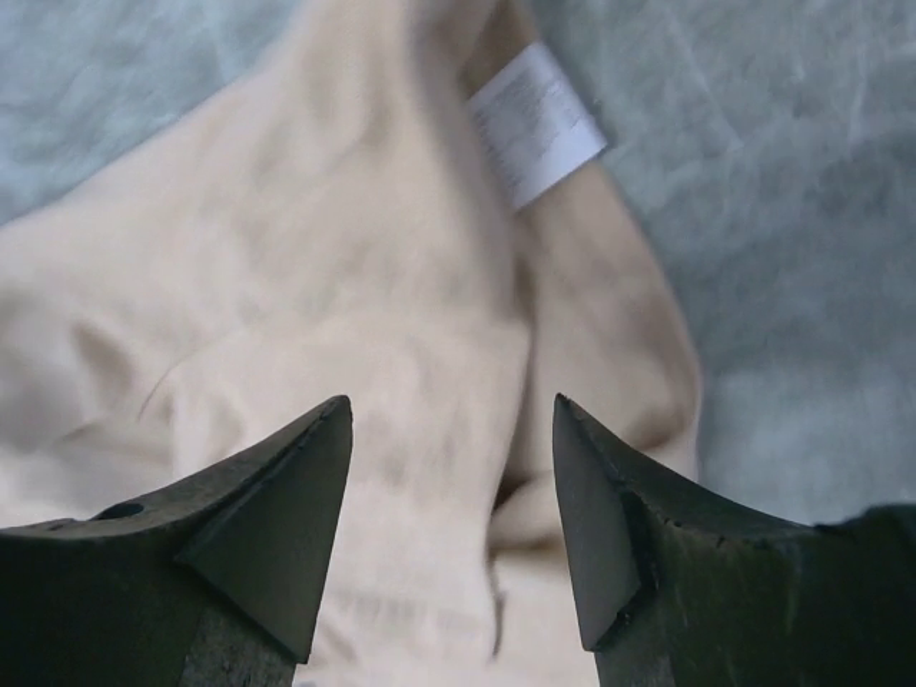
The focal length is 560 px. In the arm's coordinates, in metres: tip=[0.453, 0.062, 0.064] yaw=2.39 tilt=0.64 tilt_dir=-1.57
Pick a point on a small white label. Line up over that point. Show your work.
Small white label: pixel (538, 132)
Spot straight below the gripper: (511, 352)
Gap right in the image ≈ 0.007 m
Gap up in the image ≈ 0.067 m
Image right, in the arm's axes = (cos(yaw), sin(yaw)) = (cos(2.39), sin(2.39)) = (-0.731, 0.683)
Image up, in the arm's axes = (-sin(yaw), cos(yaw)) = (-0.683, -0.731)
Move = gap right × image right + gap up × image up = 0.007 × (-0.731, 0.683) + 0.067 × (-0.683, -0.731) = (-0.051, -0.044) m
Target = tip + move = (0.453, 0.062) + (-0.051, -0.044) = (0.402, 0.018) m
Distance to move = √((-0.051)² + (-0.044)²) = 0.067 m
Lined up before the move (within 0.02 m)? 0.067 ≥ 0.02, so no
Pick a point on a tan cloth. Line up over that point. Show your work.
Tan cloth: pixel (317, 242)
Spot straight below the gripper: (511, 352)
Gap right in the image ≈ -0.073 m
Gap up in the image ≈ 0.029 m
Image right, in the arm's axes = (cos(yaw), sin(yaw)) = (cos(2.39), sin(2.39)) = (-0.731, 0.683)
Image up, in the arm's axes = (-sin(yaw), cos(yaw)) = (-0.683, -0.731)
Move = gap right × image right + gap up × image up = -0.073 × (-0.731, 0.683) + 0.029 × (-0.683, -0.731) = (0.034, -0.071) m
Target = tip + move = (0.453, 0.062) + (0.034, -0.071) = (0.487, -0.009) m
Distance to move = √(0.034² + (-0.071)²) = 0.079 m
Lined up before the move (within 0.02 m)? 0.079 ≥ 0.02, so no
